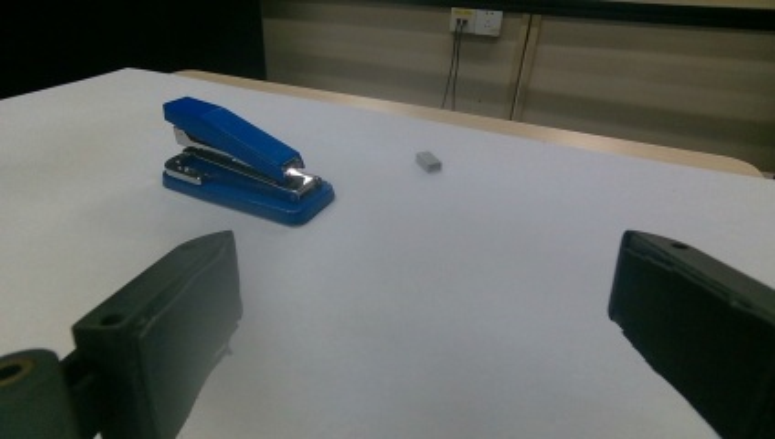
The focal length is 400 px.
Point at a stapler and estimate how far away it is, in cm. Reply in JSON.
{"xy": [238, 169], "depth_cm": 28.1}
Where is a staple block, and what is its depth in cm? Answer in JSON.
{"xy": [428, 161], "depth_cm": 33.1}
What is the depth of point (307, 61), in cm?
162.0
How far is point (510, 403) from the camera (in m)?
0.17
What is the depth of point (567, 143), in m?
0.44
